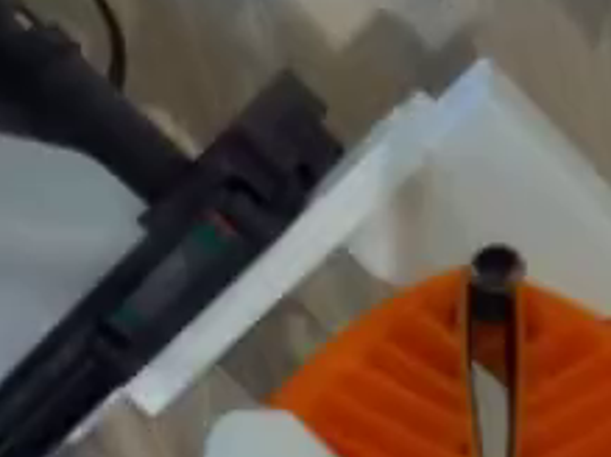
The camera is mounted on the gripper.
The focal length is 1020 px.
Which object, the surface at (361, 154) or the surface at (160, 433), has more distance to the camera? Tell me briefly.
The surface at (160, 433) is farther.

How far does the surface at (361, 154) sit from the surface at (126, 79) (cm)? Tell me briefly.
About 22.1 centimeters, straight-line.

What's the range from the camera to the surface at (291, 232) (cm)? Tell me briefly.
Somewhere near 18.4 centimeters.

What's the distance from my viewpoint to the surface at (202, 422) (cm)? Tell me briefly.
That's 42.3 centimeters.

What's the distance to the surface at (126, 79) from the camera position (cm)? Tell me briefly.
39.1 centimeters from the camera.

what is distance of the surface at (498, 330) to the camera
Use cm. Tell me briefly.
I'd estimate 17.9 centimeters.

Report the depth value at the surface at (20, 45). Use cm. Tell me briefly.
The camera is 20.6 centimeters from the surface at (20, 45).

